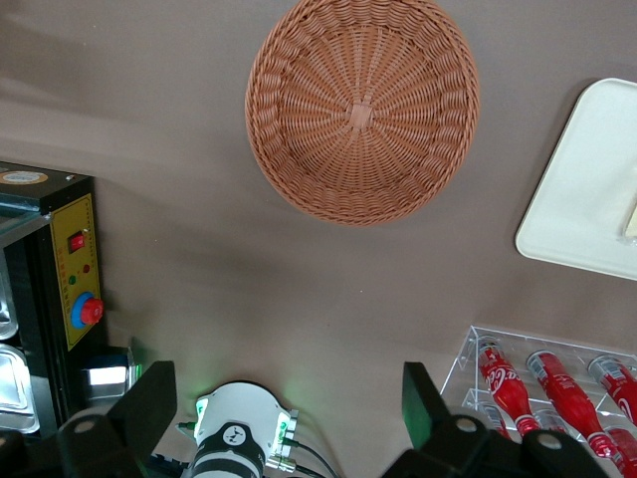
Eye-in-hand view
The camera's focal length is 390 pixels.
depth of the basket located at (x=362, y=108) Answer: 53.0 centimetres.
Could you tell me how far apart the basket located at (x=362, y=108) and pixel (x=392, y=413) really are? Answer: 58.1 centimetres.
camera to pixel (x=135, y=115) distance pls Answer: 55.1 centimetres.
how far away is the tray located at (x=588, y=198) from the camera in this shot Answer: 57.3 centimetres.
What is the depth value of pixel (x=462, y=59)? Answer: 46.0 centimetres.
